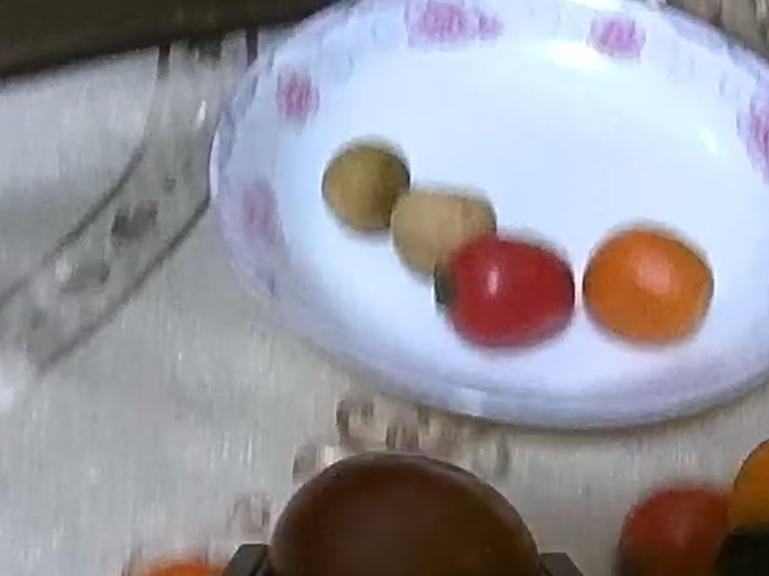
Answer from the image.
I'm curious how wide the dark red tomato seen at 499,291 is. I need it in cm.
around 3.5 centimetres

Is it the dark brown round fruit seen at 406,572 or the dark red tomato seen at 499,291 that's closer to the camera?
the dark brown round fruit

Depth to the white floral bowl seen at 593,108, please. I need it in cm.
around 31.0 centimetres

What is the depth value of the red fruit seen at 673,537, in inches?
around 8.0 inches

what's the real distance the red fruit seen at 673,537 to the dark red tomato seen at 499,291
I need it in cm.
around 7.3 centimetres

